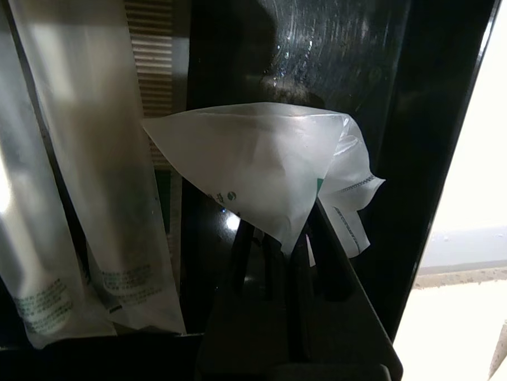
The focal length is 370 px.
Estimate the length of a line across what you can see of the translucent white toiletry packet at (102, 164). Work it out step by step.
Actual span ≈ 3.1 cm
Edge pixels: (62, 174), (149, 154)
Apparent span = √((149 − 62)² + (174 − 154)²) = 89 px
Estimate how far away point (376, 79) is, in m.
0.147
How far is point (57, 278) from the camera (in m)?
0.141
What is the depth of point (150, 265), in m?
0.152
